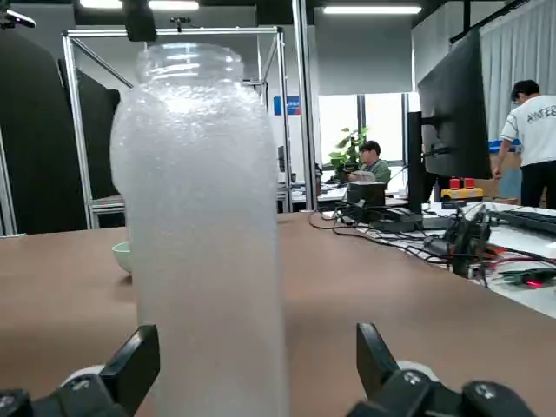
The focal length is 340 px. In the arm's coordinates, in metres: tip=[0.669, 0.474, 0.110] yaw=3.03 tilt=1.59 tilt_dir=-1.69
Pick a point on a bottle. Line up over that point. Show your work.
Bottle: pixel (195, 173)
Going straight down, the gripper lands: below the picture
Gap right in the picture: about -0.026 m
Gap up in the picture: about 0.003 m
Picture right, in the arm's axes = (cos(yaw), sin(yaw)) = (cos(3.03), sin(3.03)) = (-0.994, 0.111)
Picture up, in the arm's axes = (-sin(yaw), cos(yaw)) = (-0.111, -0.994)
Move = gap right * picture right + gap up * picture up = -0.026 * (-0.994, 0.111) + 0.003 * (-0.111, -0.994) = (0.026, -0.006) m
Target = tip + move = (0.669, 0.474) + (0.026, -0.006) = (0.695, 0.468) m
Distance to move = sqrt(0.026^2 + (-0.006)^2) = 0.027 m
Lined up already (within 0.02 m)? 0.027 >= 0.02, so no
